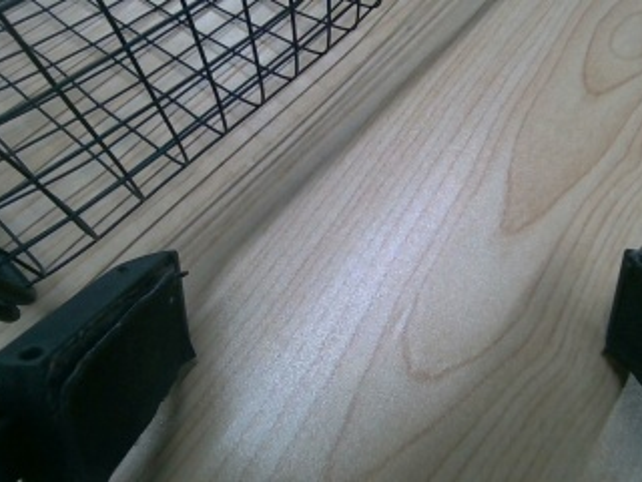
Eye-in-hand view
please estimate depth for pixel <211, 332>
Options: 0.059 meters | 0.099 meters | 0.035 meters | 0.021 meters

0.099 meters

Taking 0.081 meters as the threshold, is pixel <614, 53> beyond it from the camera?
Options: No | Yes

Yes

Give me the range from the camera to pixel <530, 229>.
Options: 0.184 meters | 0.033 meters | 0.104 meters | 0.059 meters

0.104 meters

Pixel <438, 416> is less than 0.04 meters from camera, true?
Options: Yes | No

No

From the camera, how far is pixel <530, 153>?
Options: 0.114 meters | 0.210 meters | 0.062 meters

0.114 meters

Estimate the true distance between pixel <416, 270> and pixel <438, 416>.
Options: 0.048 meters | 0.072 meters | 0.033 meters

0.033 meters

